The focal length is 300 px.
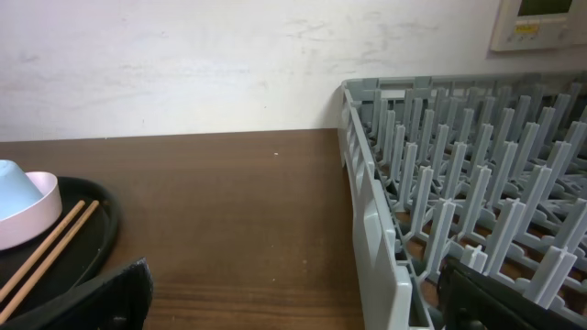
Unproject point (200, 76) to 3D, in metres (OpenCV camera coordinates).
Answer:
(-0.174, -0.168, 0.572)

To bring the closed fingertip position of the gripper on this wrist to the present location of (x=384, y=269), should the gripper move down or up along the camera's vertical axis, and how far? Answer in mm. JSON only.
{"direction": "down", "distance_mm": 35}

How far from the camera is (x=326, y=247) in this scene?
0.33 metres

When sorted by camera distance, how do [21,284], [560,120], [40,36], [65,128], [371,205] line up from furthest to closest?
[65,128], [40,36], [560,120], [21,284], [371,205]

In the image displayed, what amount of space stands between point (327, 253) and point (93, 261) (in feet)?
0.83

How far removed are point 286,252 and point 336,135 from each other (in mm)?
311

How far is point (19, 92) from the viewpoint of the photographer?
60.4 centimetres

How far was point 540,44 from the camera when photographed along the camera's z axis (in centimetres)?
51.4

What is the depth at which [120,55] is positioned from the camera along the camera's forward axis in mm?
560

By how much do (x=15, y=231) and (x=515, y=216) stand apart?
1.704ft

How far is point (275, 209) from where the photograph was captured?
0.39m

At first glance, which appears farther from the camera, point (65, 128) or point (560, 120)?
point (65, 128)

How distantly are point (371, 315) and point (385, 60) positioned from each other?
45.6 cm

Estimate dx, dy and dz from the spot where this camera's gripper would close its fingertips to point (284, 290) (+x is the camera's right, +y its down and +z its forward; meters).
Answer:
(-0.006, 0.086, 0.189)

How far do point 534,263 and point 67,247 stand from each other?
506 mm

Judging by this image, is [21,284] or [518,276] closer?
[518,276]

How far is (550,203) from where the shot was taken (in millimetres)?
346

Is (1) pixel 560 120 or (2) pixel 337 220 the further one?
(1) pixel 560 120

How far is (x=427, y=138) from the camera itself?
470mm

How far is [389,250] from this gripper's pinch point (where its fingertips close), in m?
0.12

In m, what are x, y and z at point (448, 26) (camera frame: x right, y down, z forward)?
(0.275, -0.240, 0.513)

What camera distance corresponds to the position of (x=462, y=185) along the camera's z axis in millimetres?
384

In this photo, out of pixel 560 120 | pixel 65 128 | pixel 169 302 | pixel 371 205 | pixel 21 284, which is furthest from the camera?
pixel 65 128

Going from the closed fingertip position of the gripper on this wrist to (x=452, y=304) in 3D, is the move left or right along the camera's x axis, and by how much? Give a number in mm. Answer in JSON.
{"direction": "right", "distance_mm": 47}

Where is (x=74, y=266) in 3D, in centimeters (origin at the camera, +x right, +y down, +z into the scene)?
(-23.7, 11.2, 32.3)

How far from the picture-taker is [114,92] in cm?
59.6

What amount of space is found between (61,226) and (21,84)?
16.38 inches
